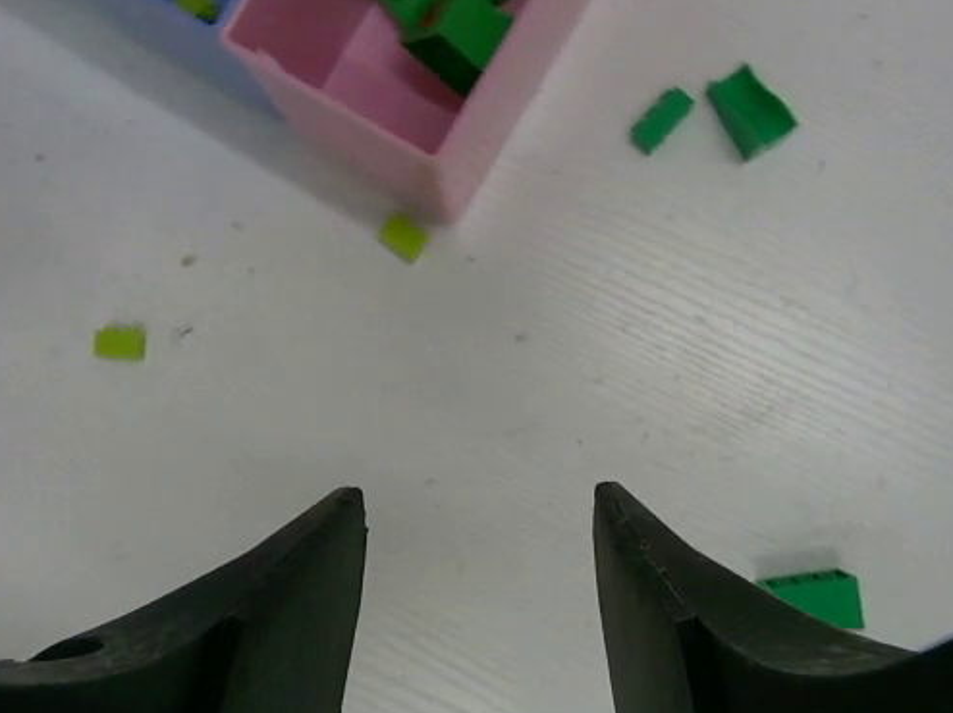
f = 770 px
> With the camera held level facing north, which way from centre lies the pink bin seen at (311, 31), east or west?
West.
> Which edge of the image, right or left, is the small lime green lego seen at (118, 343) closer to than the gripper is?
Left.
> Gripper's leading side when heading for the small lime green lego seen at (118, 343), camera view: left or right?
Left.
